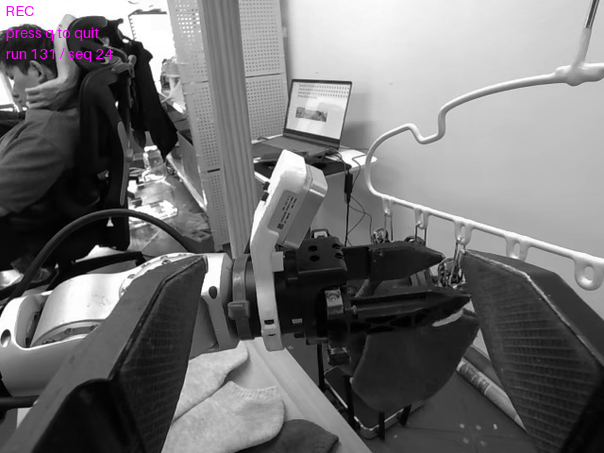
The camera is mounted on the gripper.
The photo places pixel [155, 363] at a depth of 3 inches.
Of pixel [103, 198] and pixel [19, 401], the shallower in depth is pixel [19, 401].
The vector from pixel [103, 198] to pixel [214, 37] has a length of 45 inches.
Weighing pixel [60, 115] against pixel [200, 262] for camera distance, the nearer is pixel [200, 262].
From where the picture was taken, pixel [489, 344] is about 4 inches away.
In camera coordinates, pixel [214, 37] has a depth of 17 inches.
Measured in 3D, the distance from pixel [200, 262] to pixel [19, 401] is 7 inches.
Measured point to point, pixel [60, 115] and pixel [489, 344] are 53 inches apart.
